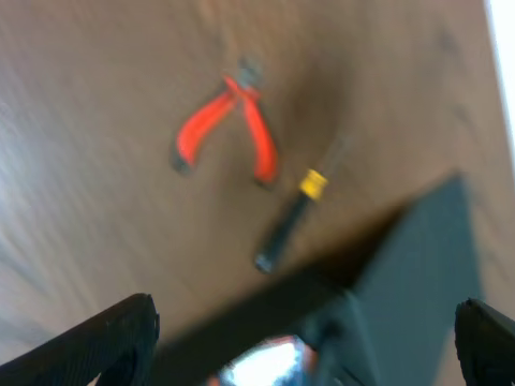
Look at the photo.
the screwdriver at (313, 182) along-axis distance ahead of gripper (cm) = 22.8
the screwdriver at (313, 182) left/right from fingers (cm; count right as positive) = 0.5
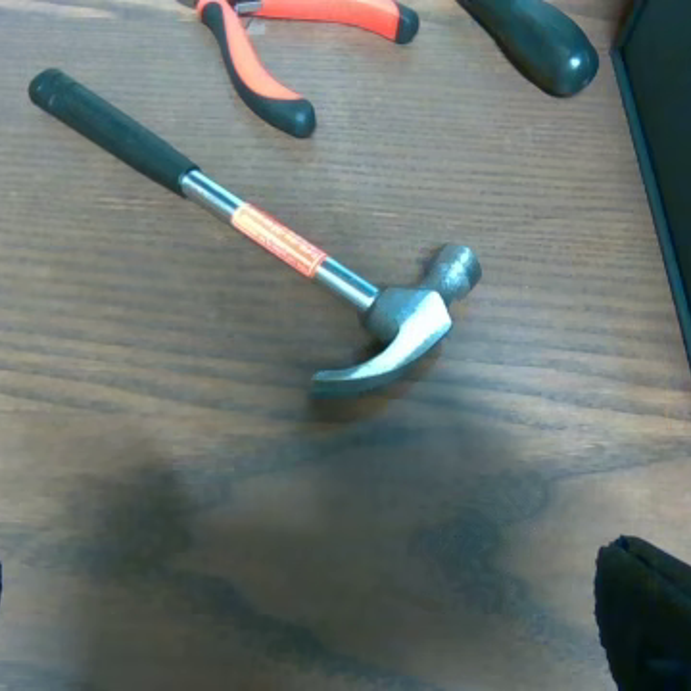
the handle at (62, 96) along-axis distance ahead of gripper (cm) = 18.0
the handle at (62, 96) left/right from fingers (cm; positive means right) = -8.9
